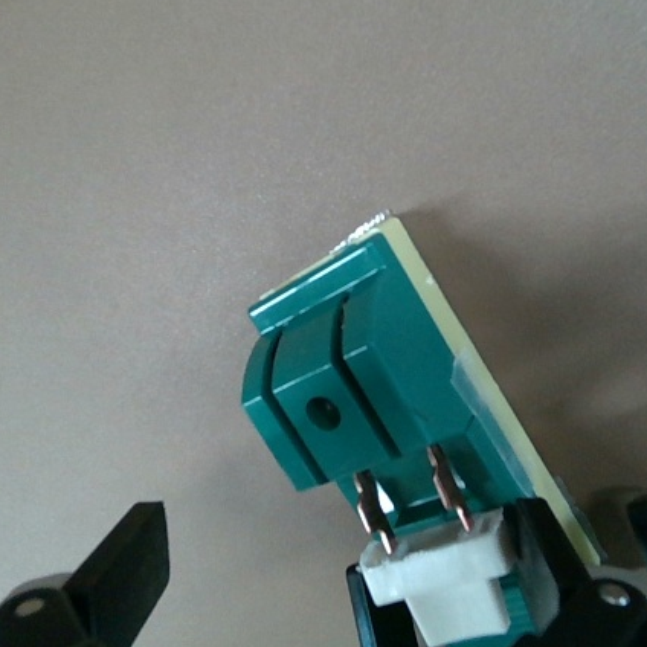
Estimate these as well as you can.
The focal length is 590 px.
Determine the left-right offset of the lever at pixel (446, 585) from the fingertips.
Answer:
0.026 m to the right
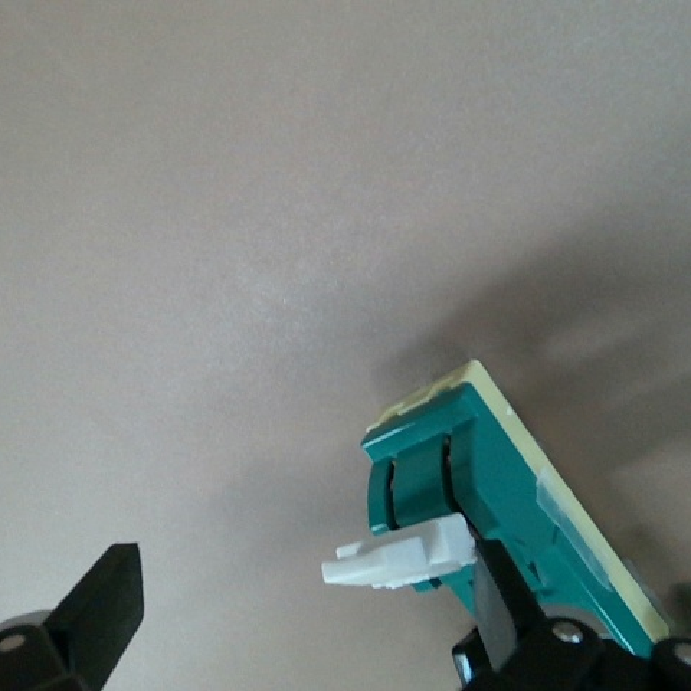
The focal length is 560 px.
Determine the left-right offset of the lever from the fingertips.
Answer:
0.027 m to the right
